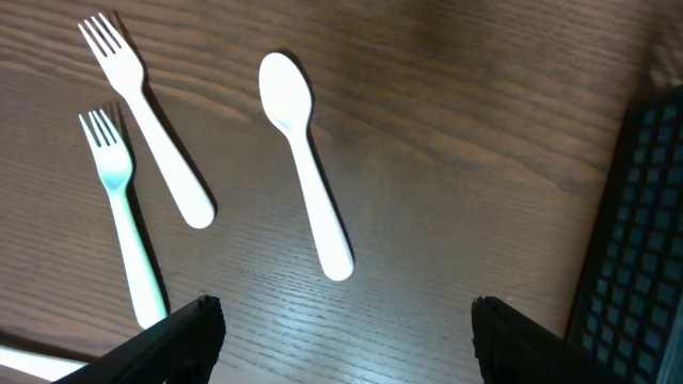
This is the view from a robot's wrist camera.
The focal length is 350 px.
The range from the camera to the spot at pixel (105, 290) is 25.6 centimeters.
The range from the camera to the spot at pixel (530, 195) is 24.2 centimeters.
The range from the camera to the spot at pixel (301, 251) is 25.0 centimeters.
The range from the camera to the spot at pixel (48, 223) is 25.5 centimeters.
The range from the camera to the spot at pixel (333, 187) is 24.6 centimeters.
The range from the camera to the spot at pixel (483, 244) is 24.5 centimeters.
